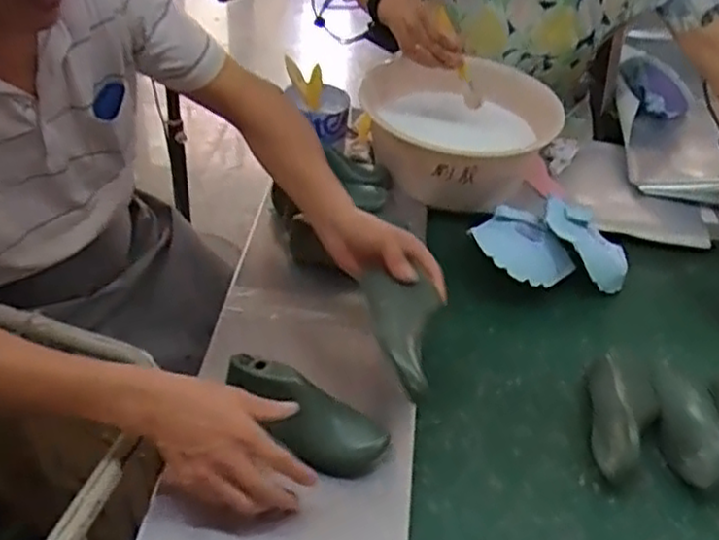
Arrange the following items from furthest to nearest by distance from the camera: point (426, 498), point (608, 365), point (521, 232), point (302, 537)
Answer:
point (521, 232) > point (608, 365) > point (426, 498) > point (302, 537)

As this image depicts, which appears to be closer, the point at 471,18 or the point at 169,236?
the point at 169,236

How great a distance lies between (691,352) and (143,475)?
0.714 metres

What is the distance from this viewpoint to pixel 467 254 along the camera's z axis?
0.966 m

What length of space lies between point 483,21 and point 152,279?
64.5 cm

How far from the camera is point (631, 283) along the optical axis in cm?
103.6

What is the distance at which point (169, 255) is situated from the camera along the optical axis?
1009mm

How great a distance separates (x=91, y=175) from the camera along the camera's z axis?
942 mm

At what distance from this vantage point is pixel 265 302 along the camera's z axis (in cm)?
90.1

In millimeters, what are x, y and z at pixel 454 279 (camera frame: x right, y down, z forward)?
(125, 12, 950)

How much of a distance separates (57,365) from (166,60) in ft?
1.340

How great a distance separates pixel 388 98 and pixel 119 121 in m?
0.498

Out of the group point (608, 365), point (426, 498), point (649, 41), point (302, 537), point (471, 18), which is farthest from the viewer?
point (649, 41)

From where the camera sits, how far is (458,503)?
0.741m

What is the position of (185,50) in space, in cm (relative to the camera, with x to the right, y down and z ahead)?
(-20.8, -26.3, 86.2)

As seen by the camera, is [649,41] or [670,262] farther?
[649,41]

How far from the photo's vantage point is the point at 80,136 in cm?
86.5

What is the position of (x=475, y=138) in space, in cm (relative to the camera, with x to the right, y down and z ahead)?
(18.0, -20.4, 111.8)

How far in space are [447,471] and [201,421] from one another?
0.935 ft

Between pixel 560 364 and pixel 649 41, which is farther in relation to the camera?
pixel 649 41

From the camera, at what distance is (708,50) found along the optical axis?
41.92 inches

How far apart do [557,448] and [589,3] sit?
0.681 metres

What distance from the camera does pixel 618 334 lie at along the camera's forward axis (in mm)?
980
